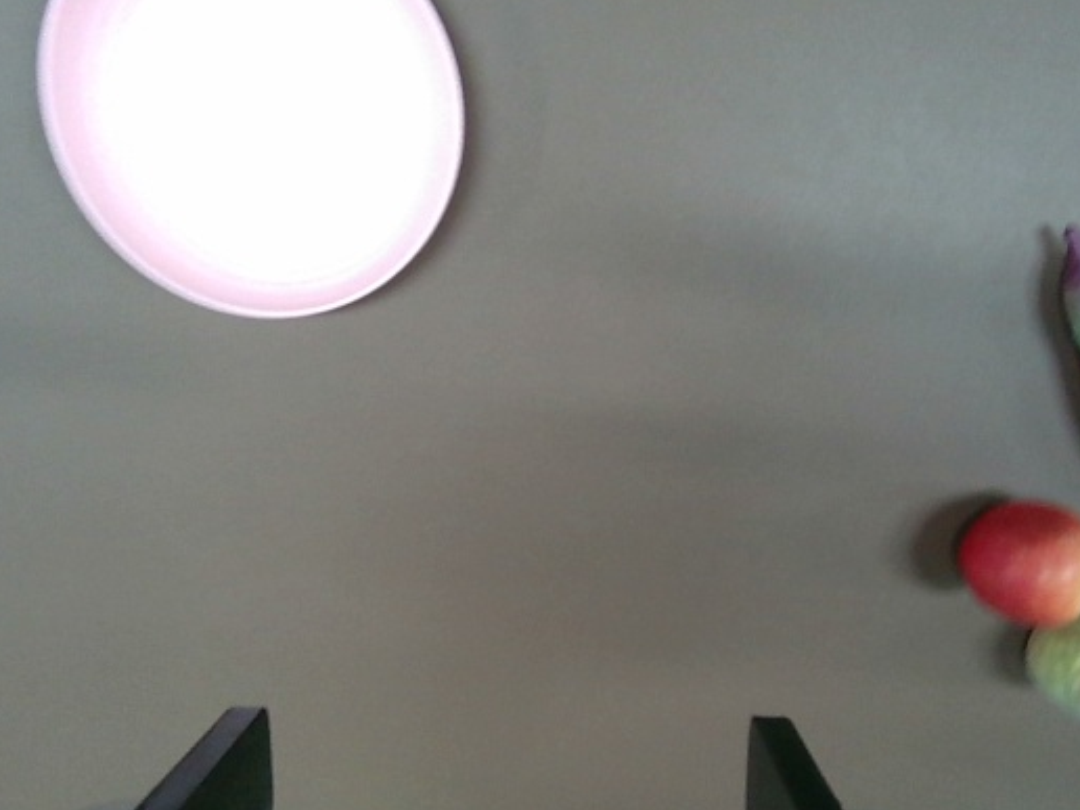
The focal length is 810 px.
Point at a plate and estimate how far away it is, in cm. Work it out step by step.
Position in the image: (250, 101)
Edge pixels: (45, 130), (463, 130)
Apparent size = 463 − 45 = 418 px
Physical size ≈ 20.0 cm
Depth = focal length × physical size ÷ apparent size = 810 × 20.0 ÷ 418 = 38.8 cm
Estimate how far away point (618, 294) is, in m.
0.47
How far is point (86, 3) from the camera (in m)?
0.38
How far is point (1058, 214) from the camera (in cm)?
47.8
